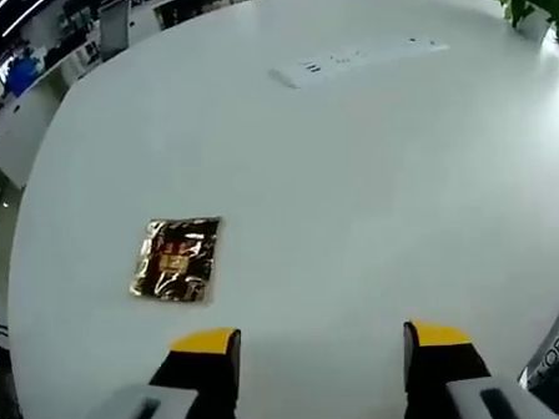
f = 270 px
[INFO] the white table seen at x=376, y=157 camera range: 8 inches
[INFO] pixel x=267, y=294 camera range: 6 inches
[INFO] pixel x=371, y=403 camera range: 4 inches
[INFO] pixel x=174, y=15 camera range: 85 inches
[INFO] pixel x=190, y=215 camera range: 8 inches
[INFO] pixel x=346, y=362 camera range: 5 inches
